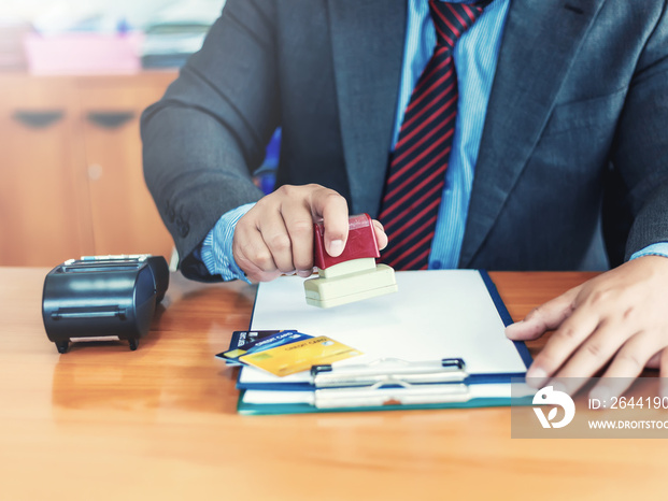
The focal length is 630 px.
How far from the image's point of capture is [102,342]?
0.63 metres

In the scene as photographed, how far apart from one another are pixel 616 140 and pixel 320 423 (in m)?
0.77

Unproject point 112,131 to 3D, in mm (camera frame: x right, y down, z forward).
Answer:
(-784, -421, 2243)

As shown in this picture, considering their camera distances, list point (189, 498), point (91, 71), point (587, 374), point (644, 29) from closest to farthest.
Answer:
point (189, 498)
point (587, 374)
point (644, 29)
point (91, 71)

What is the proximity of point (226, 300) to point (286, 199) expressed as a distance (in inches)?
6.9

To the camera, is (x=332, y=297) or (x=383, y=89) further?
(x=383, y=89)

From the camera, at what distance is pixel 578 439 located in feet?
1.43

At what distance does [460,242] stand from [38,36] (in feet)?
6.15

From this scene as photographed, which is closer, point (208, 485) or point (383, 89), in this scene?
point (208, 485)

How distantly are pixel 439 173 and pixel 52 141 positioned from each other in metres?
1.74

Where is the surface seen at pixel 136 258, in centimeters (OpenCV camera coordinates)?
(-21, 1, 68)

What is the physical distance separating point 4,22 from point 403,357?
2.31 meters

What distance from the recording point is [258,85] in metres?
1.10

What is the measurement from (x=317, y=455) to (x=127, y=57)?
2.13m

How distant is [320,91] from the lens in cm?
107

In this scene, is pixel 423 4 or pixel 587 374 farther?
pixel 423 4

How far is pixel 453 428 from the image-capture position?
45 centimetres

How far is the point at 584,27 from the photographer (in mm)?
919

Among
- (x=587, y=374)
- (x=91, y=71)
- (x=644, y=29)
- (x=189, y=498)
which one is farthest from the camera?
(x=91, y=71)

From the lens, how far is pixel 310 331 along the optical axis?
60 cm

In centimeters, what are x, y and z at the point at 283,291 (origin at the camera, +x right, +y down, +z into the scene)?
(-6, 5, 72)

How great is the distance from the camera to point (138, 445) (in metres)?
0.44

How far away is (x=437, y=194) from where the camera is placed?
39.8 inches
